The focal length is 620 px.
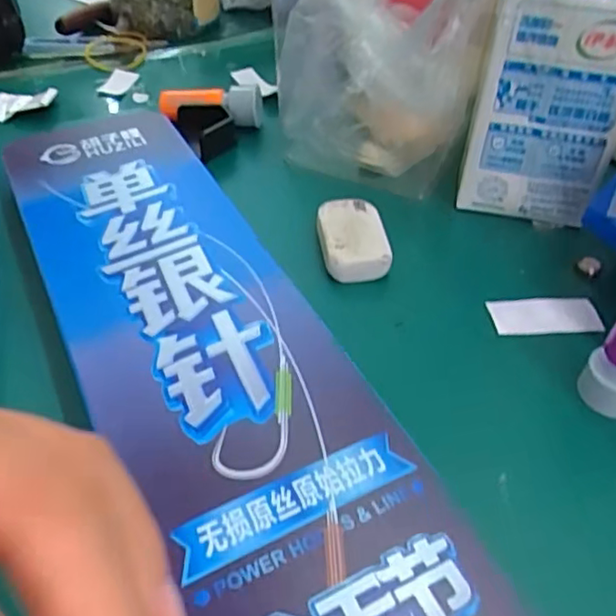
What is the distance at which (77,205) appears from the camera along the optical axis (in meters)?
0.280

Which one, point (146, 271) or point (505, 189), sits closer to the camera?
point (146, 271)

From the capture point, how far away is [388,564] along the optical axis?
0.164m

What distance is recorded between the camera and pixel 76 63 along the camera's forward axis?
0.438m

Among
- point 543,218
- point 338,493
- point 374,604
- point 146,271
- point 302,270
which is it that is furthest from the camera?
point 543,218

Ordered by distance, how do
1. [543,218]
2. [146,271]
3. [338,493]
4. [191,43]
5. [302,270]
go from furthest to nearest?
[191,43]
[543,218]
[302,270]
[146,271]
[338,493]

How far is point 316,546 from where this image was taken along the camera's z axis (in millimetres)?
168

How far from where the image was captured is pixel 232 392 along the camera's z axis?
0.672 ft

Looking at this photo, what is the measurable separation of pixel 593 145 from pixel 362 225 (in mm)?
112

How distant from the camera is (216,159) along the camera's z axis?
1.178 feet

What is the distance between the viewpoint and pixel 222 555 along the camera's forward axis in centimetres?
16.6

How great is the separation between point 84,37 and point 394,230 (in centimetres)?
30.6

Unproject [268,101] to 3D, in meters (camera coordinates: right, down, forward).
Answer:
(-0.026, -0.136, 0.409)

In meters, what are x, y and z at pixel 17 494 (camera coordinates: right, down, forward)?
(-0.041, 0.027, 0.088)

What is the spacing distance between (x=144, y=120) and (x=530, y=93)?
20.2 cm

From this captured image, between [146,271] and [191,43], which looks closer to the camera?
[146,271]

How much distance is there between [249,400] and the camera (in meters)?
0.202

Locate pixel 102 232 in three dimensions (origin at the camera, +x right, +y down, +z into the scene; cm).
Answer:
(-8.9, -3.3, 26.8)

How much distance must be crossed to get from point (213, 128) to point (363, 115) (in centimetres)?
8.6

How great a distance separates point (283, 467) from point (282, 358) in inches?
1.69

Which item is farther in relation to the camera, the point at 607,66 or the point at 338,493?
the point at 607,66

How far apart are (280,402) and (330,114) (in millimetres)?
179

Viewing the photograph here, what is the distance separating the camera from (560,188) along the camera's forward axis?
30.3 centimetres
